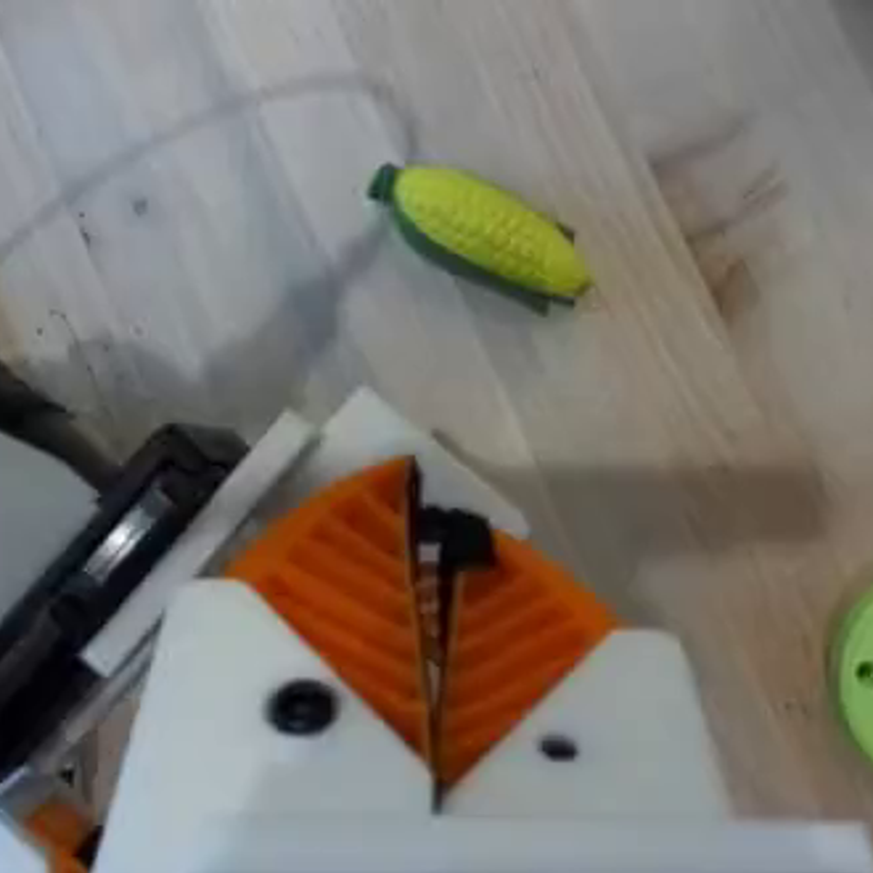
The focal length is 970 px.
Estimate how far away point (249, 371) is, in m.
0.406
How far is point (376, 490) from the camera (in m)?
0.183
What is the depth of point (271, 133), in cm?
40.7
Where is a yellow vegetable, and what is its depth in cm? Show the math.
Position in the image: (477, 234)
Opposite edges: (374, 178), (589, 286)
Size in the image = sqrt((589 - 374)**2 + (286 - 178)**2) = 241 px
True size ~ 9.4 cm
Distance from the camera = focal length * true size / size in the image = 970 * 9.4 / 241 = 37.8 cm
